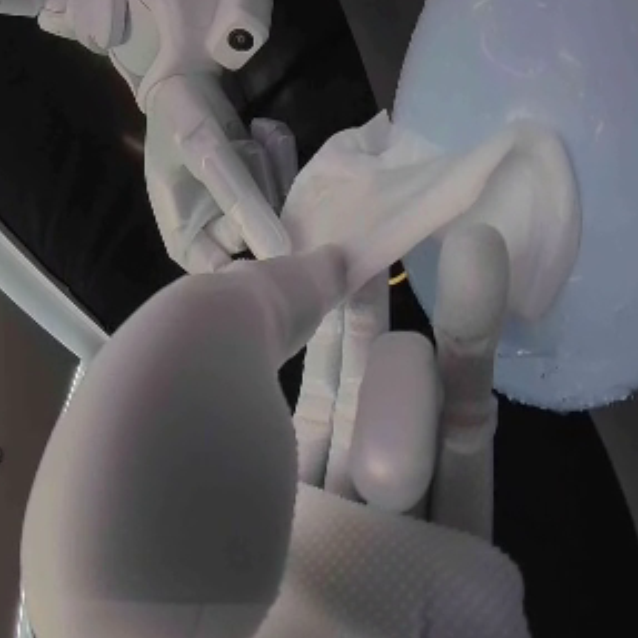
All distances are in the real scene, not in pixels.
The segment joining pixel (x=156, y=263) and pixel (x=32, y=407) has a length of 31.4 inches.
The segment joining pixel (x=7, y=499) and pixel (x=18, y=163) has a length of 44.8 inches.
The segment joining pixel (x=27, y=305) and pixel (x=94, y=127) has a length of 30.1 inches.
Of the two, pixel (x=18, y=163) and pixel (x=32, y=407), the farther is pixel (x=32, y=407).
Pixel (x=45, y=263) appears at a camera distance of 42.7 inches.
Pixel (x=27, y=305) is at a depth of 38.3 inches.
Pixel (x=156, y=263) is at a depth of 47.6 inches.
